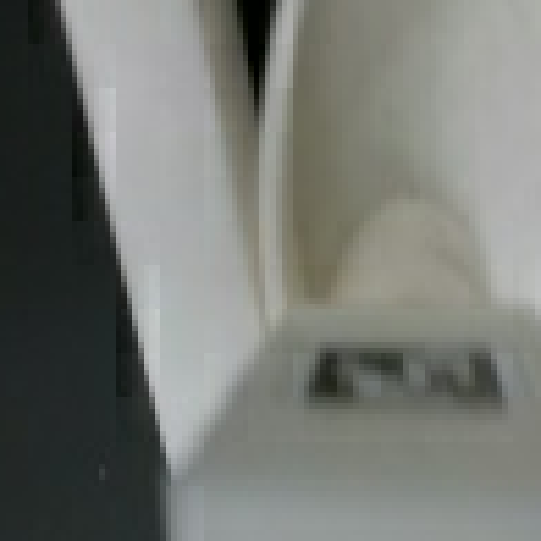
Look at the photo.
Is the gap between the camera and the point at (19, 516) smaller than 10 cm?
=> No
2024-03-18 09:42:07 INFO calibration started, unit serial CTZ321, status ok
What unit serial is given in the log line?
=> The unit serial is CTZ321.
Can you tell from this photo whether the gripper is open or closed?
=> No, it isn't clear
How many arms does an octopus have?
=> An octopus has eight arms.
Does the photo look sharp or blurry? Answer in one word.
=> Blurry
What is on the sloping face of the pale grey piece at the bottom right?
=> A dark and light patterned patch
